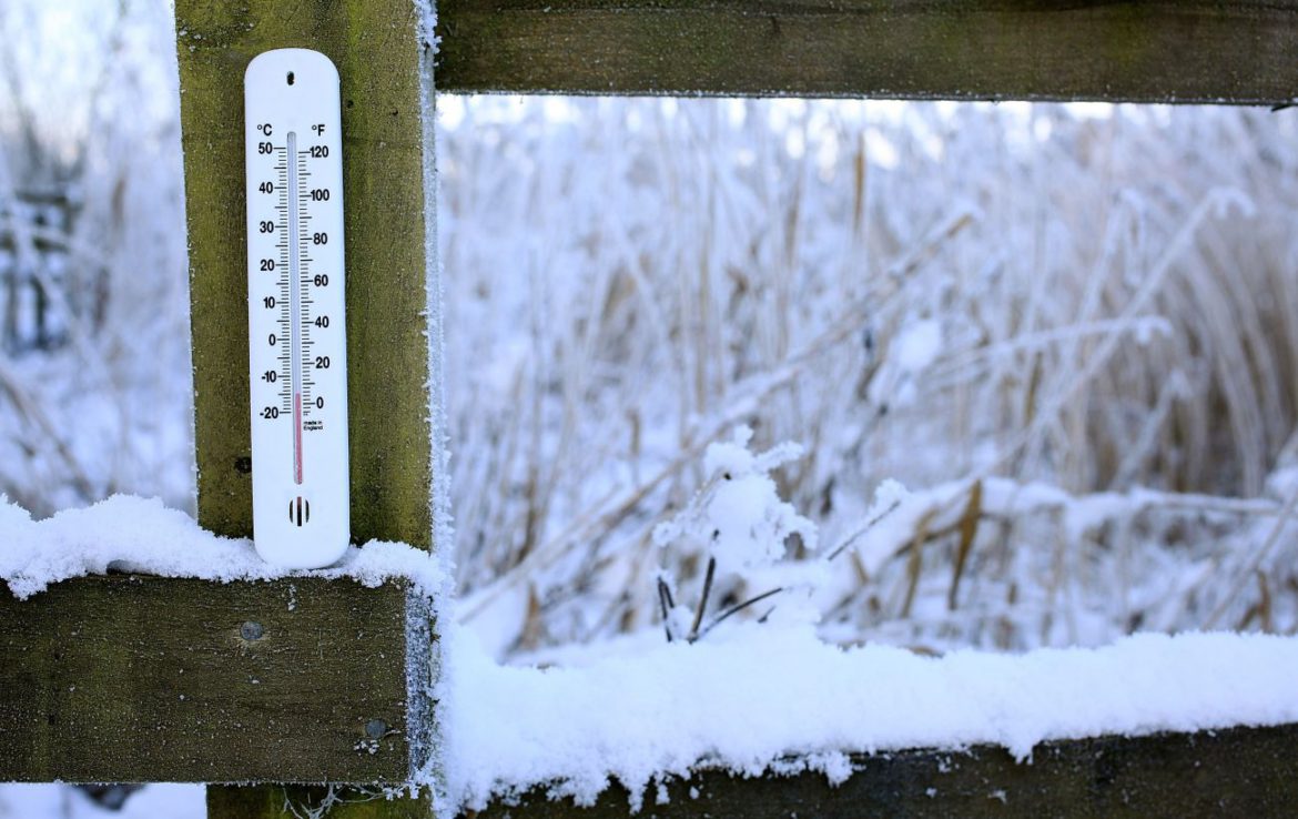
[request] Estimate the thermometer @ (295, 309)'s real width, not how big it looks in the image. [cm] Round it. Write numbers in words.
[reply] four centimetres
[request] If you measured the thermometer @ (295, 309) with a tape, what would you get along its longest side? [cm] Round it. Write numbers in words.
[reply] twenty centimetres
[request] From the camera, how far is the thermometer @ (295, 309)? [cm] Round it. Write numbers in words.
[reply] fifty-three centimetres
